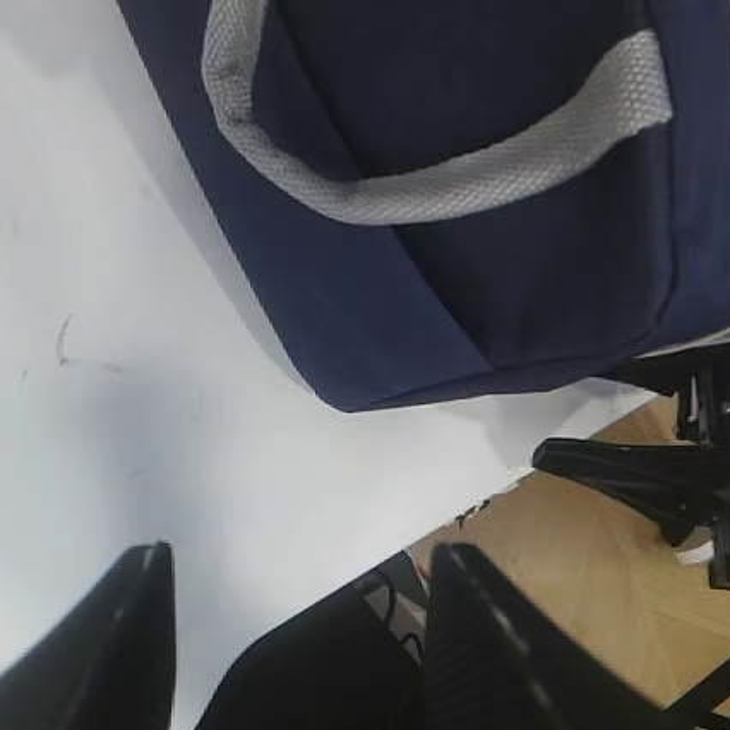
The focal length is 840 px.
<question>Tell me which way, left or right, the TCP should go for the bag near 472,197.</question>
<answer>right</answer>
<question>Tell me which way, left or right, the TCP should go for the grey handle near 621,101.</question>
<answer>right</answer>
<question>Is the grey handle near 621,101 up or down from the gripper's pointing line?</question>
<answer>up</answer>
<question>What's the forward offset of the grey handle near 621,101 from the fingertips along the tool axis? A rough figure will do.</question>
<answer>10 centimetres</answer>
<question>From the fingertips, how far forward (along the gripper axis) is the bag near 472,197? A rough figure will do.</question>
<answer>13 centimetres</answer>
